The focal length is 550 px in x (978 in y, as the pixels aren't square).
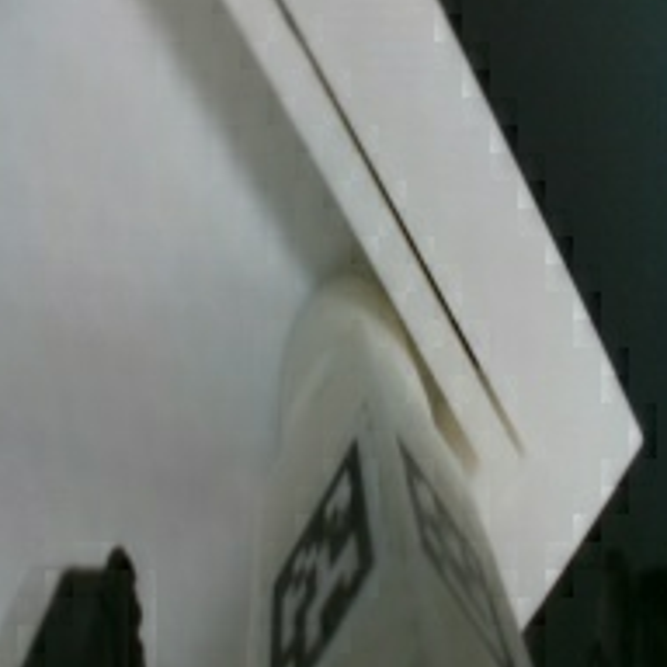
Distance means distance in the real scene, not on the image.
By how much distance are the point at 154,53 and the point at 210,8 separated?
14mm

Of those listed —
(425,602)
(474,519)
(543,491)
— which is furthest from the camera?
(543,491)

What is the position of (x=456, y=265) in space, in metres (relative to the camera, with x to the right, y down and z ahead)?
(0.025, -0.008, 0.112)

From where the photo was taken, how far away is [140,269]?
0.13 meters

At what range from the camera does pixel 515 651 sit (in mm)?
83

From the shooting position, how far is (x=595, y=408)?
121 millimetres

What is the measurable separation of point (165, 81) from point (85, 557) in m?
0.07

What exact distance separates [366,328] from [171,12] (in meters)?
0.06

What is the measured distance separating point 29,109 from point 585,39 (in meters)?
0.13

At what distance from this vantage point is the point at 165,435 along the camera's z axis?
0.462ft

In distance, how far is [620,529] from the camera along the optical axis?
0.16m

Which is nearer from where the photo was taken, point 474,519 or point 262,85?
point 474,519

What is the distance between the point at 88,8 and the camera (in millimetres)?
120

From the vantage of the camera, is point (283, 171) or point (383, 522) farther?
point (283, 171)

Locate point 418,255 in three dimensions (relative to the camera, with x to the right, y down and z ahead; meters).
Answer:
(0.017, -0.009, 0.112)

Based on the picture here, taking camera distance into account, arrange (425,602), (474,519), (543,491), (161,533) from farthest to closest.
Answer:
(161,533) > (543,491) > (474,519) > (425,602)

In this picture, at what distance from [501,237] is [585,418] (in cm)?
3.2

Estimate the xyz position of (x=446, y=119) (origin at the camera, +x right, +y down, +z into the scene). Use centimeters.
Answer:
(2.2, -2.3, 10.5)

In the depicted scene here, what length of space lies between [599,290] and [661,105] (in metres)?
0.03

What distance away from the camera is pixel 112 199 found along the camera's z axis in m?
0.13

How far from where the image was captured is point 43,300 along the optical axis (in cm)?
13.1

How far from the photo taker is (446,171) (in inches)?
4.23

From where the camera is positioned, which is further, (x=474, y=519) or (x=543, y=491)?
(x=543, y=491)
